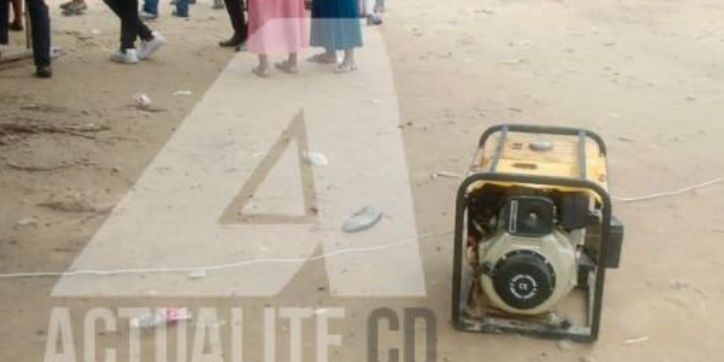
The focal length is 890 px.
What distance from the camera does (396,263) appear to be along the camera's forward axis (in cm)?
361

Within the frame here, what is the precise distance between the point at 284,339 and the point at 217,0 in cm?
655

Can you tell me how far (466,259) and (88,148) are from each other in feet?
8.09

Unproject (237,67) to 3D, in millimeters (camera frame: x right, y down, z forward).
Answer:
(-918, -842, 6694)

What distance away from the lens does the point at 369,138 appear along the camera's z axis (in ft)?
16.8

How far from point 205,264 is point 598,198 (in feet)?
5.11

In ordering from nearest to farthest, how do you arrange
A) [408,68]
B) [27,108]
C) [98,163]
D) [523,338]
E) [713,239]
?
1. [523,338]
2. [713,239]
3. [98,163]
4. [27,108]
5. [408,68]

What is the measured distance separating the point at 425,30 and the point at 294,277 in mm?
4961

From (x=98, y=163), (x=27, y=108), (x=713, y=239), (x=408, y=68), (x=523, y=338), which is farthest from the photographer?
(x=408, y=68)

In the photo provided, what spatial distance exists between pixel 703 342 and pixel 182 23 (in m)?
6.27

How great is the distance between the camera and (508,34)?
7.96 metres

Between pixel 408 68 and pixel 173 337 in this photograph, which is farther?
pixel 408 68

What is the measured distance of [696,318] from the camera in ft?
10.4

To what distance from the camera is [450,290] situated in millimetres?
3396

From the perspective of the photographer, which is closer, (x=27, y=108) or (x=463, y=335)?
(x=463, y=335)

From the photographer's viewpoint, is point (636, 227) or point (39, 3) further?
point (39, 3)

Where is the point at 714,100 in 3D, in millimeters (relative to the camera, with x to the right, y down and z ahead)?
(2414, -555, 5967)

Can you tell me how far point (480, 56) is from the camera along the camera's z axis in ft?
23.4

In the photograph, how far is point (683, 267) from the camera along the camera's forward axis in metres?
3.56

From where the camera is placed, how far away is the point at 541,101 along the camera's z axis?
5.88 m

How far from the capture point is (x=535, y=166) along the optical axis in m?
2.93

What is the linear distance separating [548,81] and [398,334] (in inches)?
147

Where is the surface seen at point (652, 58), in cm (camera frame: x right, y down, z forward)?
(237, -100, 715)
